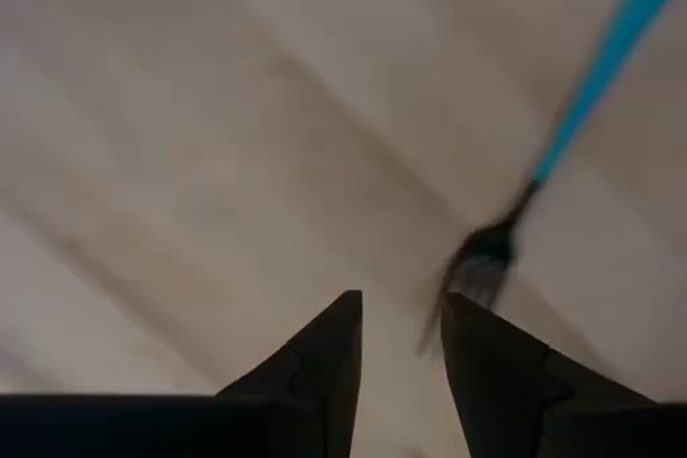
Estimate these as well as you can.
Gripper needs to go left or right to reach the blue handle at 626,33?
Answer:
right
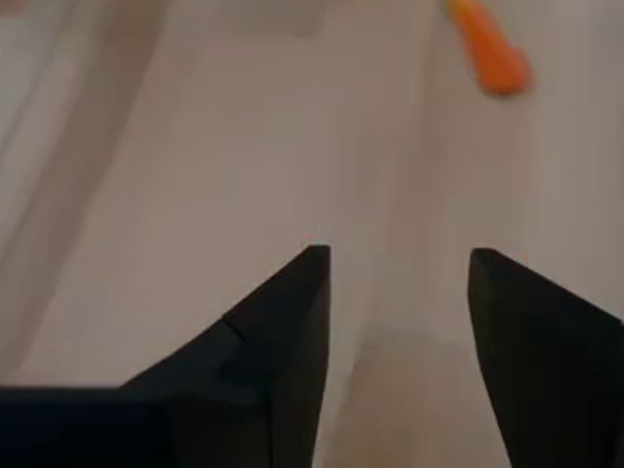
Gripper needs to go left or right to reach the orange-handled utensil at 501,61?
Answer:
right
